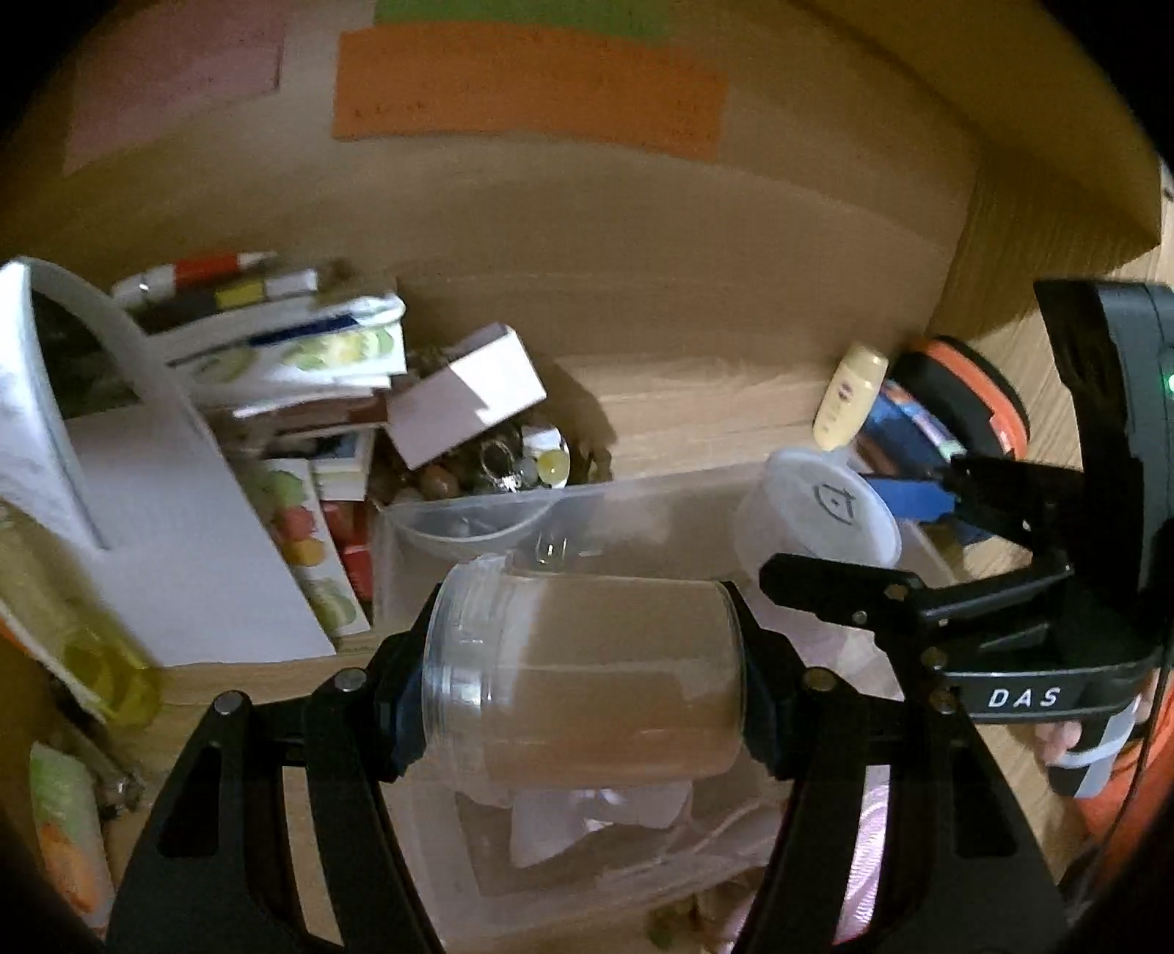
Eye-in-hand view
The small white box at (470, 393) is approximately 3.4 cm in width.
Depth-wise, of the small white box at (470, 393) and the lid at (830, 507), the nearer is the lid.
